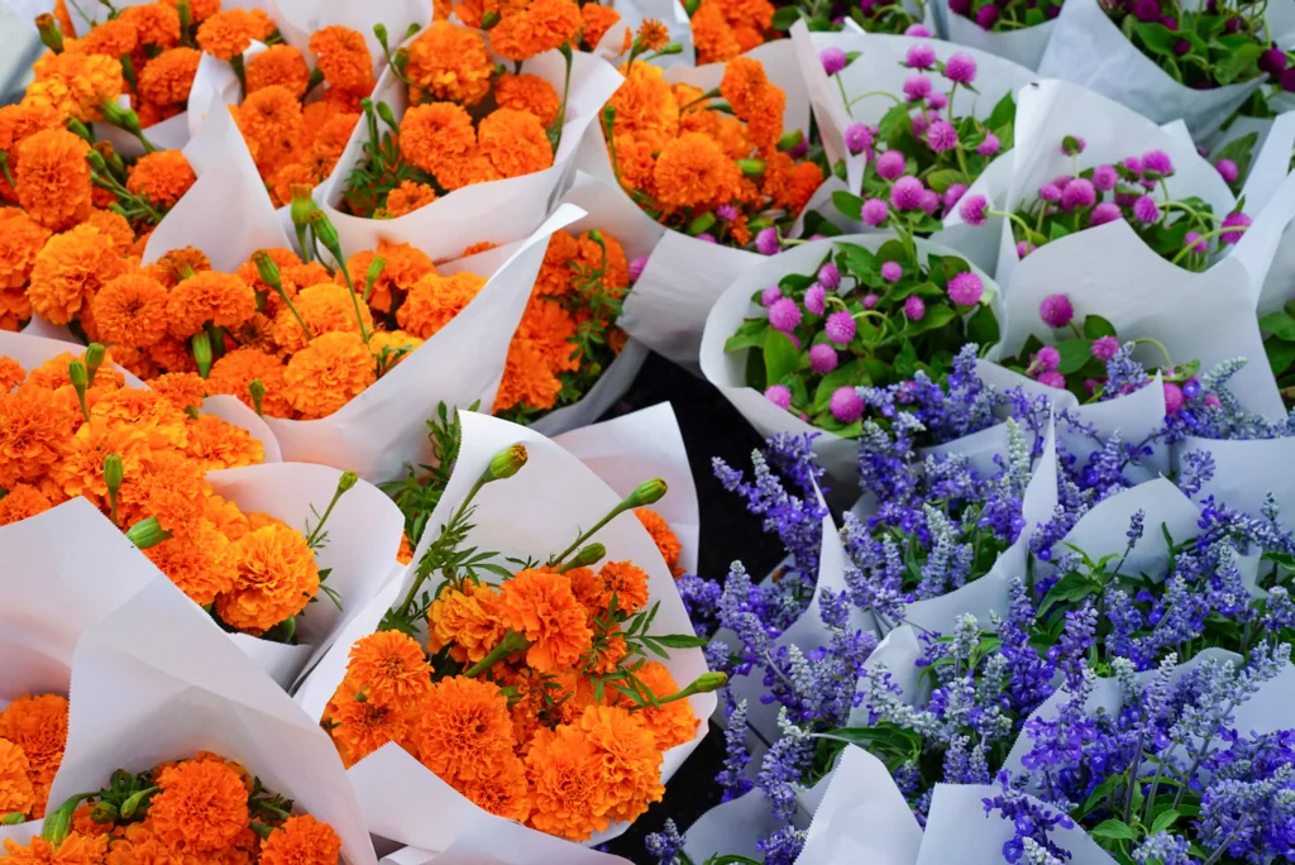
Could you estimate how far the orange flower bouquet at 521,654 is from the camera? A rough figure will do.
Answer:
117 centimeters
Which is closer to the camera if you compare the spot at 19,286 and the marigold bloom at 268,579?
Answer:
the marigold bloom at 268,579
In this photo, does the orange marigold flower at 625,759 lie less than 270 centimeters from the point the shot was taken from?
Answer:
yes
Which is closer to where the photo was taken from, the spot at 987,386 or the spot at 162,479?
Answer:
the spot at 162,479
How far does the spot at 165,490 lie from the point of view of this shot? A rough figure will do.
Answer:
112 centimeters
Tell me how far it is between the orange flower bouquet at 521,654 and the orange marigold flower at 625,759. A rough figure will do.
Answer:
12 centimeters
